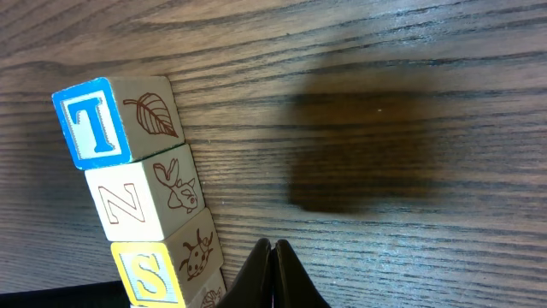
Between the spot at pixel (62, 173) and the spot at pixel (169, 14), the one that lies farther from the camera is the spot at pixel (62, 173).
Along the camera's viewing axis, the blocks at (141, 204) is 9.9 cm out.
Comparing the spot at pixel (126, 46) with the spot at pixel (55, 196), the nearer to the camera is the spot at pixel (126, 46).
